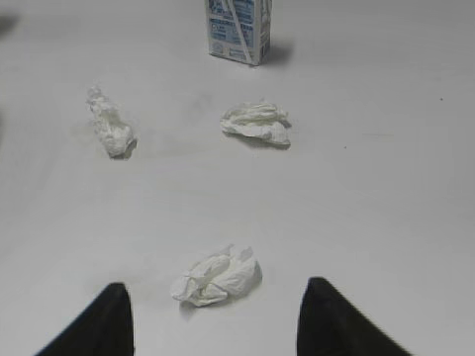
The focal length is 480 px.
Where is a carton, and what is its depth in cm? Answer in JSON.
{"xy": [238, 31], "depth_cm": 52.5}
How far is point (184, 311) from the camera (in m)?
0.371
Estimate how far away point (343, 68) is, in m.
0.538
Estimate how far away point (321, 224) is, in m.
0.412
